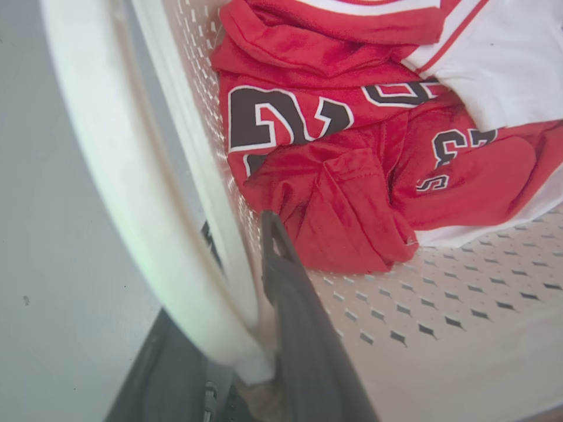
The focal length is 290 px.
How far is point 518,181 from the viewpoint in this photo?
0.740ft

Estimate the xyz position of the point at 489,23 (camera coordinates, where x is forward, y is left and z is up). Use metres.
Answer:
(0.196, -0.140, 0.127)

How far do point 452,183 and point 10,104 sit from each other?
596 mm

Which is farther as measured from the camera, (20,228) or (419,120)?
(20,228)

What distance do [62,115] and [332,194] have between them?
438 mm

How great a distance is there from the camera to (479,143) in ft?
0.717

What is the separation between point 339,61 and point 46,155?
448 mm

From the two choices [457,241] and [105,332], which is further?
[105,332]

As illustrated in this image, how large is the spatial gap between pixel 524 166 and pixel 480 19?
11.0 cm

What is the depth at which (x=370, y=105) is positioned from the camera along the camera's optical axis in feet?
0.689

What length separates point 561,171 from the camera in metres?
0.231

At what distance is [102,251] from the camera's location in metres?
0.406

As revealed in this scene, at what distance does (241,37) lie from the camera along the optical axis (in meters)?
0.199

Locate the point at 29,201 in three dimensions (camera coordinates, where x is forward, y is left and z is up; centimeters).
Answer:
(39.6, 38.7, 1.3)

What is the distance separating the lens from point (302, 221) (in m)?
0.235

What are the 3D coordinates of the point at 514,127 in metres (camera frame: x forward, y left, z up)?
(0.222, -0.172, 0.062)

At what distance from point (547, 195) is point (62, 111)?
1.926ft

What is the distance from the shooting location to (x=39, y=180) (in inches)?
15.65

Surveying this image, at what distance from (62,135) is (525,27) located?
54.4cm

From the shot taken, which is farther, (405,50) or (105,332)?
(105,332)

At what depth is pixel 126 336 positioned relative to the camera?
412mm
